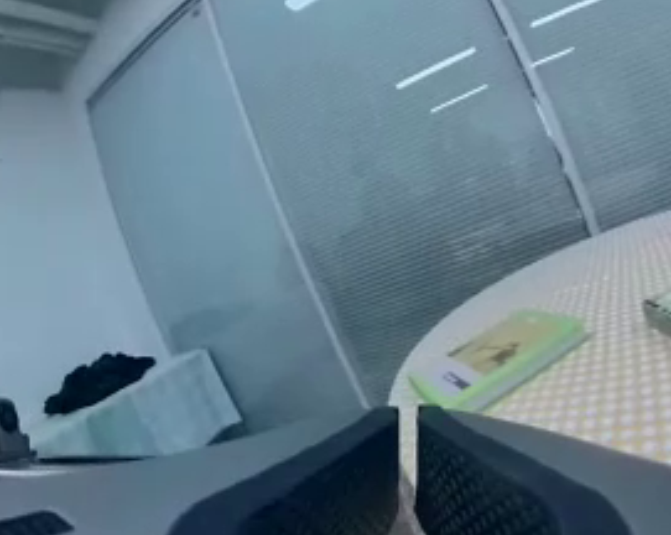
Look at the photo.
Estimate the camera's range to pixel [92, 402]. (in meters) A rough figure will do.

The depth is 1.7 meters.

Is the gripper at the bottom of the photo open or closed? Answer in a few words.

Closed or nearly closed

Tell me how far into the scene pixel [172, 45] sits, measured from the camera. (in meters) A rough figure will do.

Pixel [172, 45] sits about 1.6 meters away.

Tell me how far into the scene pixel [444, 271] sits, measured from the camera. (in meters) A rough figure will do.

Close to 1.3 meters.

the depth at the spot at [498, 357]? (in meters) A rough figure will do.

It's 0.5 meters away.

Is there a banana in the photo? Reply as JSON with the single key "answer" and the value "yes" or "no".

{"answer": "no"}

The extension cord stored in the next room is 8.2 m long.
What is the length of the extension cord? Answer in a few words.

8.2 m

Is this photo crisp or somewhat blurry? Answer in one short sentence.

The photo is somewhat blurry.

